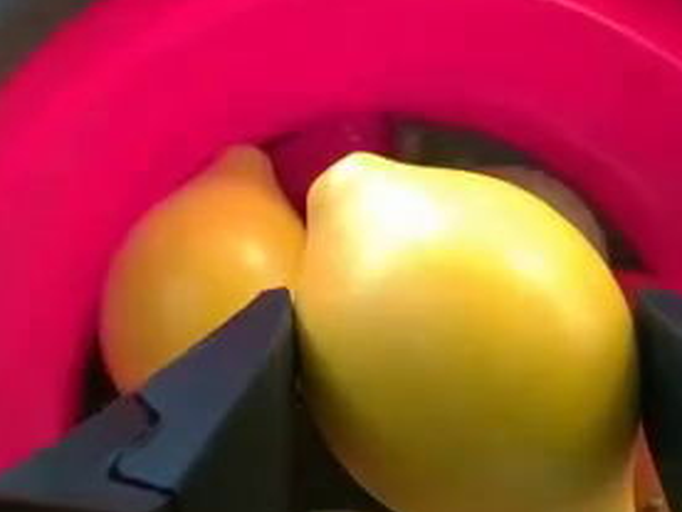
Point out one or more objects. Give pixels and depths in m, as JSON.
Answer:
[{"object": "red bowl", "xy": [40, 181], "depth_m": 0.138}, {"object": "yellow lemon", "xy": [458, 352], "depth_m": 0.088}]

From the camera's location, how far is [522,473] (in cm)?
9.1

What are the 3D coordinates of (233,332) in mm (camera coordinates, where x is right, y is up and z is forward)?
(-12, -8, 92)

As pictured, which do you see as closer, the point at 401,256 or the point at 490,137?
the point at 401,256

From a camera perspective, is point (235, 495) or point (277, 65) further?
point (277, 65)

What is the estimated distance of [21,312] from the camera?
14.8 centimetres

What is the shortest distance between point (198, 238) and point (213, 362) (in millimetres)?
76

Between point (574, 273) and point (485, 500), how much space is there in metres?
0.028

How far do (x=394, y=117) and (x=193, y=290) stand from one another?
58mm

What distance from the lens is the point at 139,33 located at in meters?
0.135

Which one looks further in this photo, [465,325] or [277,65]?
[277,65]

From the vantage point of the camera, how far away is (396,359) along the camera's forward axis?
90 mm

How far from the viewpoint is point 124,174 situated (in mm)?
153

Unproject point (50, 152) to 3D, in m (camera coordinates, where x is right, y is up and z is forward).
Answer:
(-0.048, 0.018, 0.136)

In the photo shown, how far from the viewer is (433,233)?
0.093 meters

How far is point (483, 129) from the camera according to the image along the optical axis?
0.573ft

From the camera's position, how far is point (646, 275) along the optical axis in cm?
17.2
